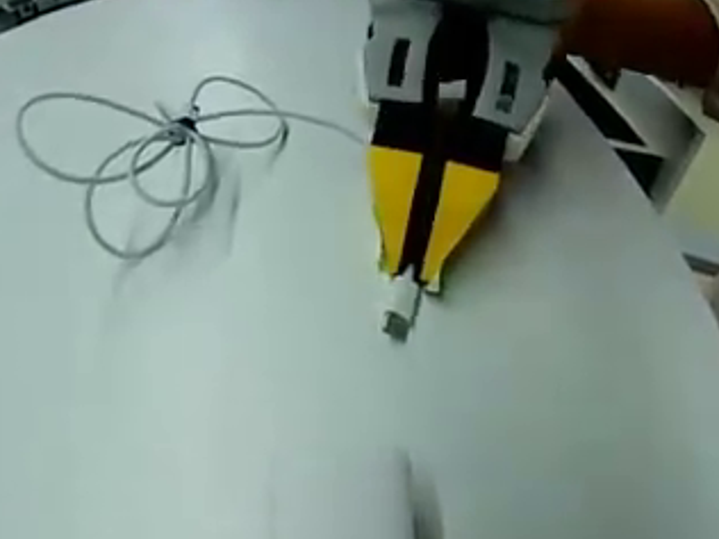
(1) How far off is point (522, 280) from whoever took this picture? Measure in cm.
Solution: 19.3cm
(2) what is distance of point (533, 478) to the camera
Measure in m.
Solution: 0.138m
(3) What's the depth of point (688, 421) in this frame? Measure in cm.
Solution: 15.2cm
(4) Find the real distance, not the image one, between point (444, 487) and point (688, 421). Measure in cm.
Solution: 10.7cm
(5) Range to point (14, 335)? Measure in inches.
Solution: 6.7in
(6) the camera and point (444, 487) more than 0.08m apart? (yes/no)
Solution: yes
